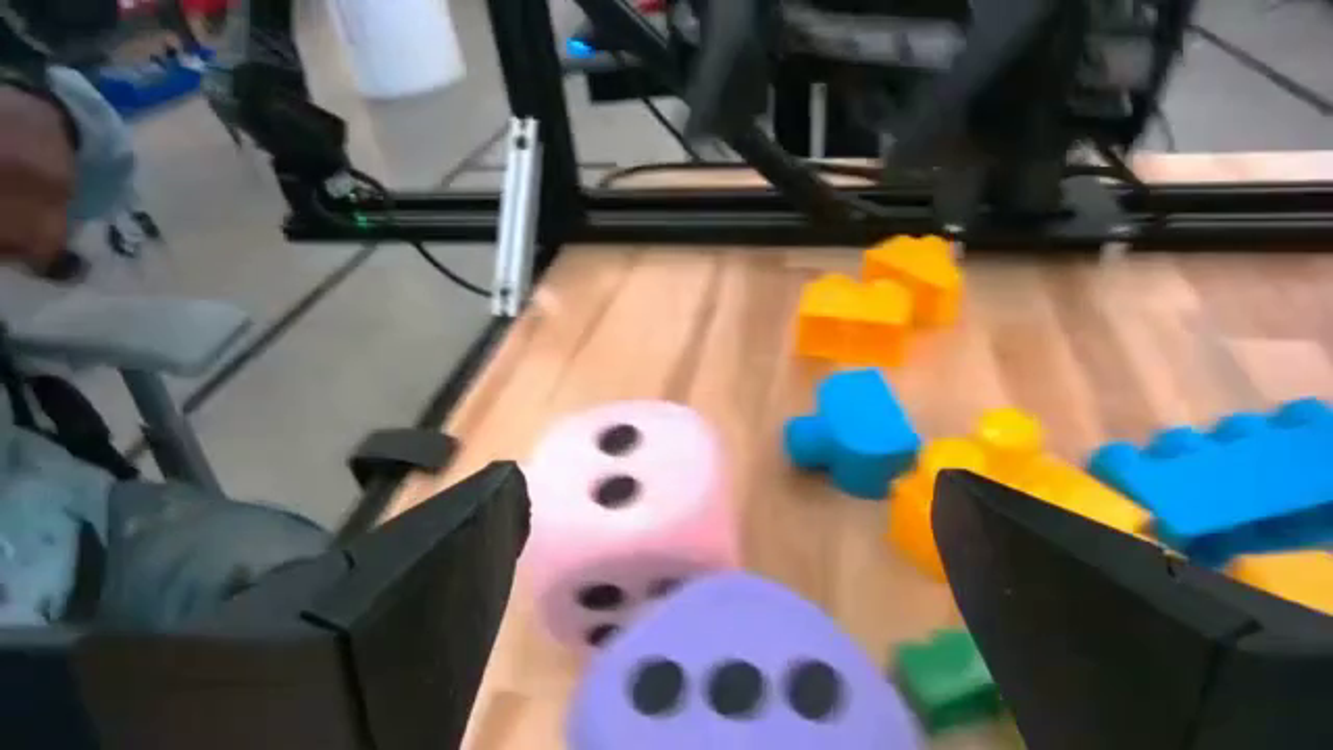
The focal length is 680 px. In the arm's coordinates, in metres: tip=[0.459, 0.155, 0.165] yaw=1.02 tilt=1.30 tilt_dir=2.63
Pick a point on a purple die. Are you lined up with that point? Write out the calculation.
Purple die: at (734, 673)
Going straight down, the gripper lands: below the picture
Gap right in the picture ≈ -0.005 m
Gap up in the picture ≈ 0.027 m
Picture right, in the arm's axes = (cos(yaw), sin(yaw)) = (cos(1.02), sin(1.02)) = (0.523, 0.852)
Picture up, in the arm's axes = (-sin(yaw), cos(yaw)) = (-0.852, 0.523)
Move = gap right · picture right + gap up · picture up = -0.005 · (0.523, 0.852) + 0.027 · (-0.852, 0.523) = (-0.026, 0.010) m
New position = tip + move = (0.459, 0.155) + (-0.026, 0.010) = (0.433, 0.165) m
Distance to move = √((-0.026)² + 0.010²) = 0.028 m
Lined up (within 0.02 m)? 0.028 ≥ 0.02, so no
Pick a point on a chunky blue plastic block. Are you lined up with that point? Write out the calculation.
Chunky blue plastic block: at (854, 440)
Going straight down, the gripper lands: below the picture
Gap right in the picture ≈ 0.061 m
Gap up in the picture ≈ 0.165 m
Picture right, in the arm's axes = (cos(yaw), sin(yaw)) = (cos(1.02), sin(1.02)) = (0.523, 0.852)
Picture up, in the arm's axes = (-sin(yaw), cos(yaw)) = (-0.852, 0.523)
Move = gap right · picture right + gap up · picture up = 0.061 · (0.523, 0.852) + 0.165 · (-0.852, 0.523) = (-0.109, 0.138) m
New position = tip + move = (0.459, 0.155) + (-0.109, 0.138) = (0.350, 0.293) m
Distance to move = √((-0.109)² + 0.138²) = 0.176 m
Lined up (within 0.02 m)? 0.176 ≥ 0.02, so no
